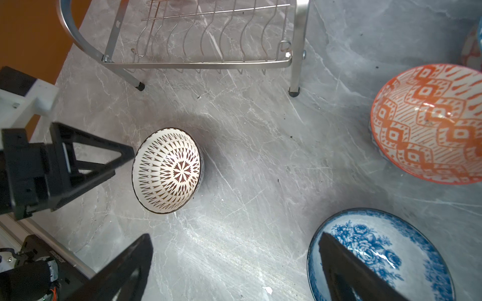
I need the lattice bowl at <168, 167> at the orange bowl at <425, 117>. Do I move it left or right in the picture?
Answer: Right.
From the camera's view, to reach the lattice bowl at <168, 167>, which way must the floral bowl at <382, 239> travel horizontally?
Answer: Left.
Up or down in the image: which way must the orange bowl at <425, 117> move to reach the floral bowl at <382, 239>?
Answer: Down.
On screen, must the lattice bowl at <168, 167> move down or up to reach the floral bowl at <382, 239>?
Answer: Down.
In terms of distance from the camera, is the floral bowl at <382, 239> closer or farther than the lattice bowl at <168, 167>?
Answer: Closer.
